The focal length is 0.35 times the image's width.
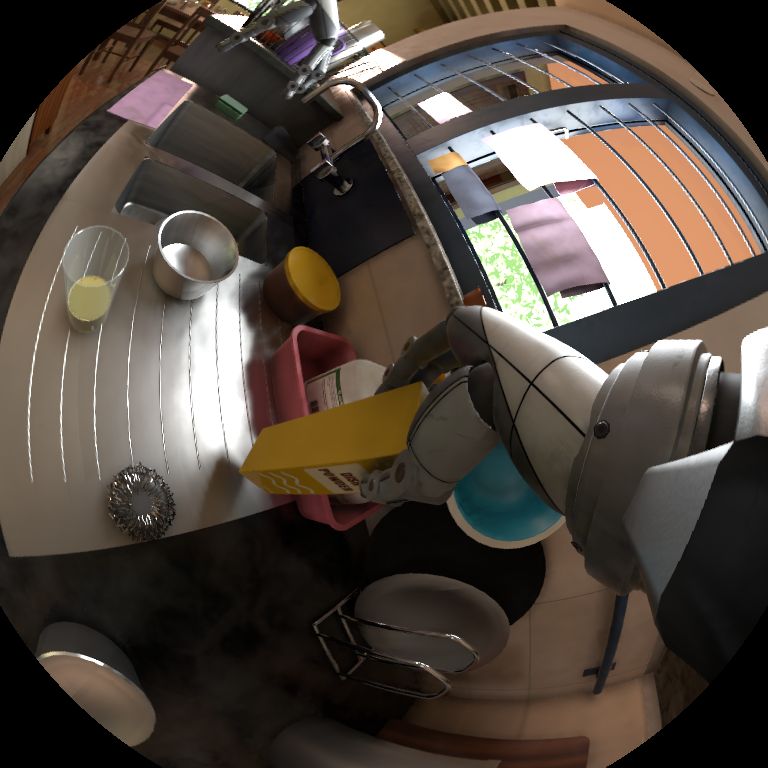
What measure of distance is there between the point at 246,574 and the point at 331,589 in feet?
0.50

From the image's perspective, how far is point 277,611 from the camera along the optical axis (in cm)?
23.6

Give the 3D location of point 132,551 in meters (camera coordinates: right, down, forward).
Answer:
(-0.239, 0.159, 0.135)

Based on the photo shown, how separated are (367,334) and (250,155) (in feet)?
2.27

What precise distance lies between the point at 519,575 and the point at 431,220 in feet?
2.10

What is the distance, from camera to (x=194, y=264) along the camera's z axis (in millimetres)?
287

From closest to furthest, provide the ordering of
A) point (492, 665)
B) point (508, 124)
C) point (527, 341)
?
point (527, 341) < point (492, 665) < point (508, 124)

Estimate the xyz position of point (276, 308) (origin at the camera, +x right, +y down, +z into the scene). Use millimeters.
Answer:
(-176, -123, 401)

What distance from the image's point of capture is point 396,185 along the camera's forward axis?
450 mm

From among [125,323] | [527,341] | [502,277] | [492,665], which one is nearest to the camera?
[527,341]

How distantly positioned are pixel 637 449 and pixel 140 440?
33.3cm

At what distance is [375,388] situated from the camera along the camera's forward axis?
0.34m

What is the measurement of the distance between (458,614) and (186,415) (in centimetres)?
44.1

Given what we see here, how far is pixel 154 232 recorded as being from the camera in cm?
22.9

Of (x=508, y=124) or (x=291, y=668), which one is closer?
(x=291, y=668)

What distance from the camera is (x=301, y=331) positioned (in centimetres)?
35.4

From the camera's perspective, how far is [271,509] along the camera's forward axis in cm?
30.0

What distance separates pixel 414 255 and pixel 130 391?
456mm

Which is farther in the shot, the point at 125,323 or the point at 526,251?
the point at 526,251

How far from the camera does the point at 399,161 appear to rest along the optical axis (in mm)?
495

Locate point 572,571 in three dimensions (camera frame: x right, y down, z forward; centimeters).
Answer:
(28.5, 28.3, 26.1)

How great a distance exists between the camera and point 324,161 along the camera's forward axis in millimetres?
421

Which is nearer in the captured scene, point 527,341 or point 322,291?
point 527,341
